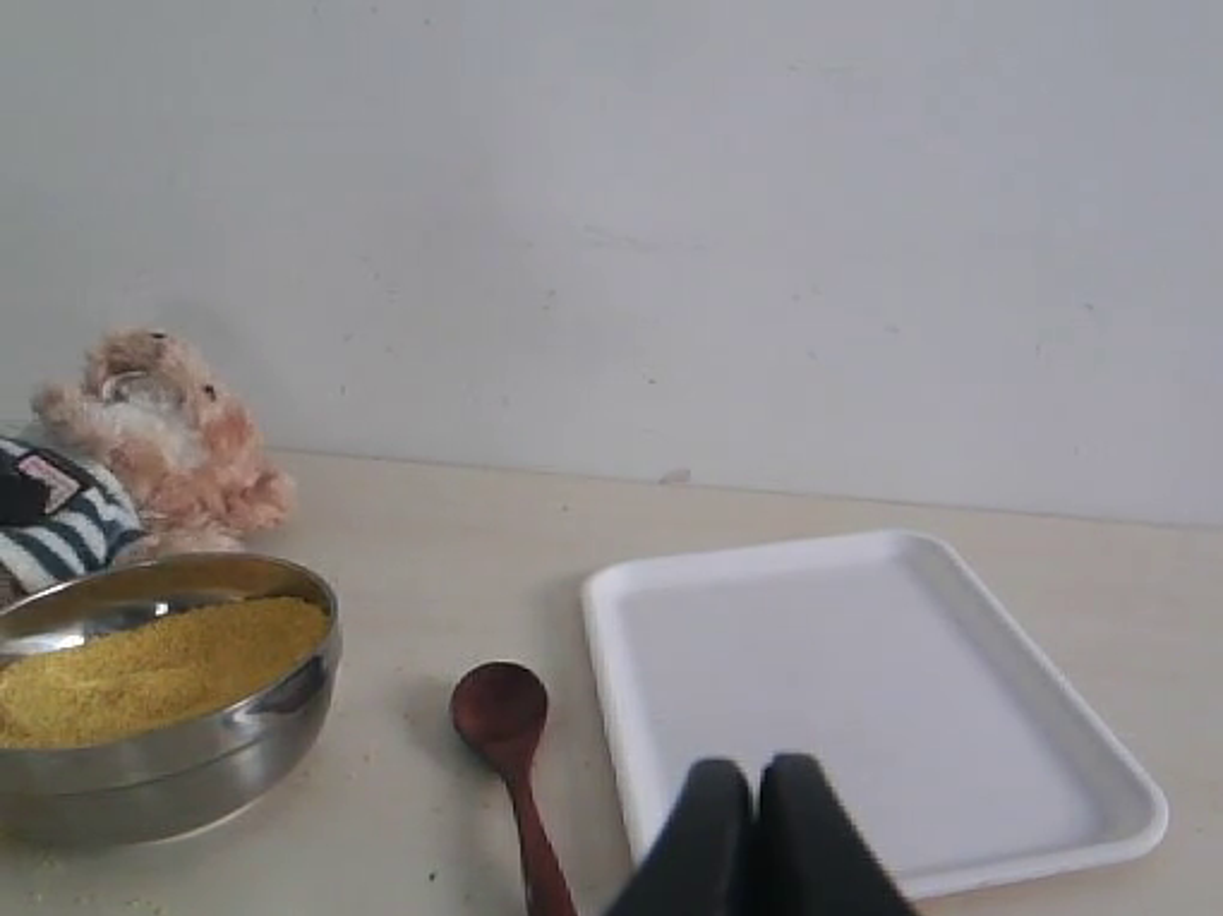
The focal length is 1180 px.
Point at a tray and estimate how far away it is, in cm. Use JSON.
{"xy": [859, 653], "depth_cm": 55.9}
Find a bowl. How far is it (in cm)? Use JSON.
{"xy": [169, 780], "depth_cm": 40.5}
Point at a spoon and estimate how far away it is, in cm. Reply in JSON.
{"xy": [497, 706], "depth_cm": 50.1}
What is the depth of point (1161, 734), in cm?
50.3
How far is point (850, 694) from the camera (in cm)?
52.8
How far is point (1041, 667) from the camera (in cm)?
53.3
